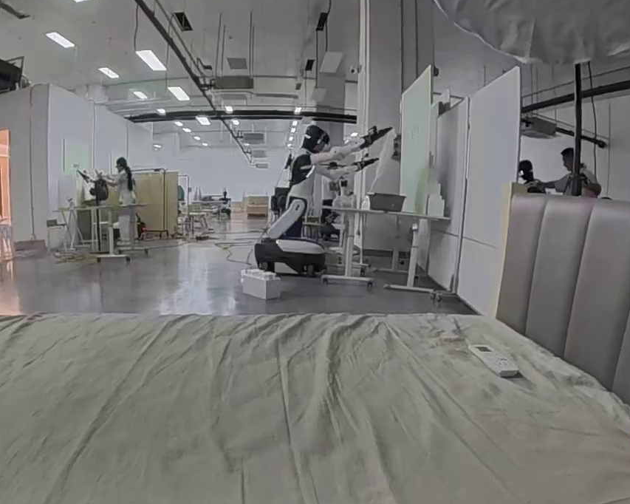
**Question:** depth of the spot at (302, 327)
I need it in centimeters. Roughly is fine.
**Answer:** I'd estimate 94 centimeters.

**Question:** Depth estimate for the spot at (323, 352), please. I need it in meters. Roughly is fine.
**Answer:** 0.79 meters, roughly.

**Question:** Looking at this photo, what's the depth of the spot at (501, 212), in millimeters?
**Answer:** Depth: 2739 millimeters.

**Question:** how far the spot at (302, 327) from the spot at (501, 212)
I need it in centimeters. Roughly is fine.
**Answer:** About 227 centimeters, straight-line.

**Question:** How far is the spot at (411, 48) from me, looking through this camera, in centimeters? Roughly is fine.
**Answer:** 593 centimeters or so.

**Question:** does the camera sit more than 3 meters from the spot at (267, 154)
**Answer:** yes

